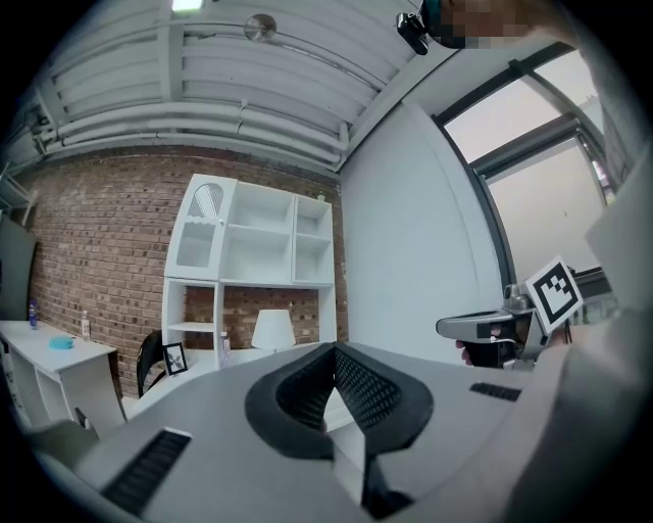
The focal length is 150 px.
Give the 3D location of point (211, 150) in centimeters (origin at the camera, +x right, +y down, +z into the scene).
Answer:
(-111.8, -107.8, 106.7)

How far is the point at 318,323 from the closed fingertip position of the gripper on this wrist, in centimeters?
119.7

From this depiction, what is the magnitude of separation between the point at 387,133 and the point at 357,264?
1.20 meters

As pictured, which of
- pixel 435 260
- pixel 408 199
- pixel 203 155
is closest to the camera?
pixel 435 260

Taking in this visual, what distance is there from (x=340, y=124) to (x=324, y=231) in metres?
1.23

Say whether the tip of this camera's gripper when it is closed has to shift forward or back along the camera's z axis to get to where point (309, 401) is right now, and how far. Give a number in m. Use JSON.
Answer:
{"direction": "back", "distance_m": 0.039}

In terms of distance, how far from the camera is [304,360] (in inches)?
3.18

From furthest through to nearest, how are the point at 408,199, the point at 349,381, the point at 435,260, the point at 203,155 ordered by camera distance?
1. the point at 203,155
2. the point at 408,199
3. the point at 435,260
4. the point at 349,381

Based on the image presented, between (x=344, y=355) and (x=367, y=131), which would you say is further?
(x=367, y=131)

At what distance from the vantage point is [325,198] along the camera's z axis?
61.27 inches

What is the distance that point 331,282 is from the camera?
1008mm

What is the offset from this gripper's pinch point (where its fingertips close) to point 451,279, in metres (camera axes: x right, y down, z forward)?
(0.602, 0.027, 0.536)

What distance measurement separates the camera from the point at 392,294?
0.97 metres

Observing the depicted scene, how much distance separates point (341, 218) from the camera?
1.59 metres

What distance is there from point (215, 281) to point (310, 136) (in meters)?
1.33

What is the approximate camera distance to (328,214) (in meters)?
1.15

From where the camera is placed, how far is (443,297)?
2.207 feet

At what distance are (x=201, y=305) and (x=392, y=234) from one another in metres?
1.39

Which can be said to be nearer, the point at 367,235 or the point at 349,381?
the point at 349,381

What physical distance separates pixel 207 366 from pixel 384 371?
116.4 centimetres

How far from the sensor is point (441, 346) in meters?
0.63

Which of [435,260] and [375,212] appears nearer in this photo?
[435,260]

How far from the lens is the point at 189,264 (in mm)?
631

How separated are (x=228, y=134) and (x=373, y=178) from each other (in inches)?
53.81

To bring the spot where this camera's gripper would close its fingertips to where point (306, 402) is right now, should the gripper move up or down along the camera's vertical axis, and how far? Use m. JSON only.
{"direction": "down", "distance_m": 0.025}

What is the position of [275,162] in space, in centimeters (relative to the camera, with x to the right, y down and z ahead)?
(-53.6, -102.5, 136.6)

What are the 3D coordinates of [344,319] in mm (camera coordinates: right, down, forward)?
(143, 510, 1351)
